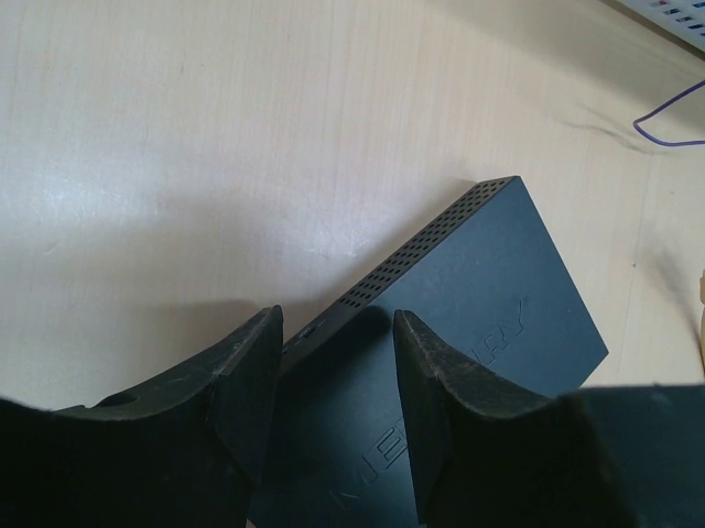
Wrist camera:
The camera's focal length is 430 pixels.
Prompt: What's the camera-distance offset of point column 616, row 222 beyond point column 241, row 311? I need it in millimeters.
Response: 77 mm

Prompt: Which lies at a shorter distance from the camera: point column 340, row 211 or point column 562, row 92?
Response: point column 340, row 211

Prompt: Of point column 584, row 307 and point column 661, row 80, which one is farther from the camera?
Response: point column 661, row 80

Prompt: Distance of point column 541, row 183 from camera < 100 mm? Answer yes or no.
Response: no

